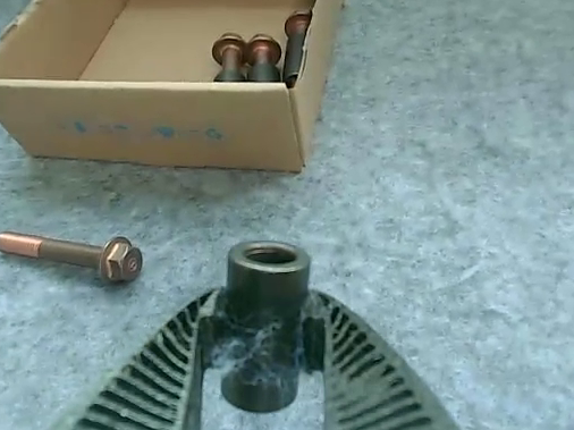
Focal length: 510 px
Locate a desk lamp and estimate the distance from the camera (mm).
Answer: I can't answer that: there isn't a desk lamp in the photo.
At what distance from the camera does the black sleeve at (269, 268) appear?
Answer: 106 millimetres
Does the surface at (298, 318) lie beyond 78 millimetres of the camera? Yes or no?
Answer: yes
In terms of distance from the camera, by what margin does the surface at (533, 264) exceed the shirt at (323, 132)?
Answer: I can't spot any shirt.
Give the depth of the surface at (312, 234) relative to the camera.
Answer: 222 millimetres
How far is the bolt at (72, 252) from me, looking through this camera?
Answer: 225 millimetres
